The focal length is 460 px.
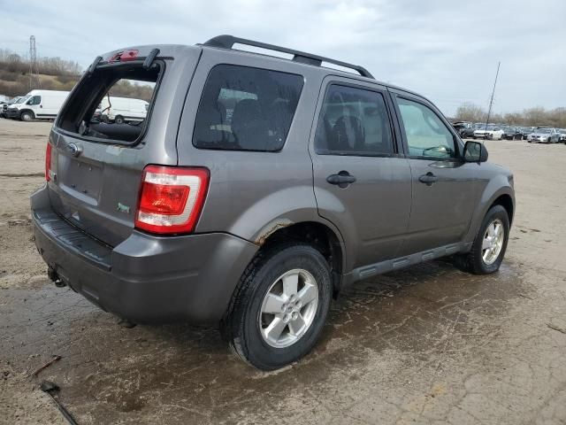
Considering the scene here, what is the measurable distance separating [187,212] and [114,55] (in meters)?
1.36

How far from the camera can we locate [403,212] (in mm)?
3553

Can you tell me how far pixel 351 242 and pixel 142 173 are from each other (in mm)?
1490

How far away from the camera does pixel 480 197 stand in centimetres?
447

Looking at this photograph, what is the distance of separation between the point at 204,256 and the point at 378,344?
1.56m

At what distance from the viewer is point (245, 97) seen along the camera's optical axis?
8.66 feet

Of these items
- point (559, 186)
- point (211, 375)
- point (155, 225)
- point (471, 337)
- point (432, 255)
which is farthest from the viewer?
point (559, 186)

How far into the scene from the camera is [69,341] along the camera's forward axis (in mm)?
3092

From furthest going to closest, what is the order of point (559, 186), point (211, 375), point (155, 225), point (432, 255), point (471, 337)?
point (559, 186), point (432, 255), point (471, 337), point (211, 375), point (155, 225)

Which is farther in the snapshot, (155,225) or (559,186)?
(559,186)

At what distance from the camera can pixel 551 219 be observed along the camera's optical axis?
332 inches

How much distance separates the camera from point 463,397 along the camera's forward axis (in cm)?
268

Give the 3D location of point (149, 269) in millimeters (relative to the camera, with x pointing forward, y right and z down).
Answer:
(2260, -647, 277)

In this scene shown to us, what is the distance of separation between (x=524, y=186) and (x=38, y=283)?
12.7m

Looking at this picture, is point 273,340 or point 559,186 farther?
point 559,186

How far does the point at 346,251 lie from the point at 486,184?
215 centimetres

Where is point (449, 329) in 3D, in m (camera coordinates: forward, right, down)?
(3.60, 1.29, 0.91)

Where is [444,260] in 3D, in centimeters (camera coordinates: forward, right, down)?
(539, 187, 56)

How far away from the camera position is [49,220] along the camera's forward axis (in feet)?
10.1

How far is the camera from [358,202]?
3.13 m

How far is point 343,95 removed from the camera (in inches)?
126

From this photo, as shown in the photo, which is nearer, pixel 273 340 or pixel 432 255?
pixel 273 340

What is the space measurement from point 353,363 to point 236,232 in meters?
1.24
